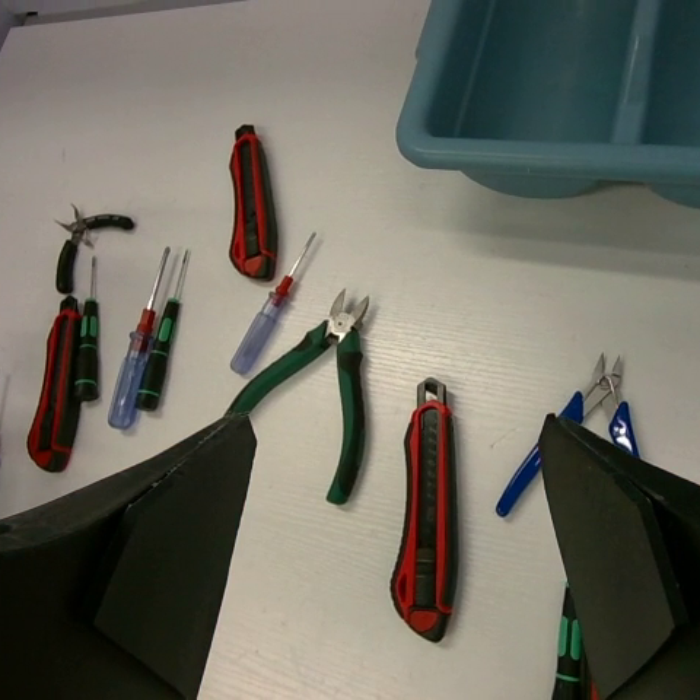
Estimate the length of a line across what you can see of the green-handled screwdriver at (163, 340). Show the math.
True size ≈ 14.6 cm
Edges: (145, 410), (187, 251)
Size in the image = √((187 − 145)² + (410 − 251)²) = 164 px
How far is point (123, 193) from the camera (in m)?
0.56
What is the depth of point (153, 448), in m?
0.46
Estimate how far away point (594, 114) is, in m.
0.40
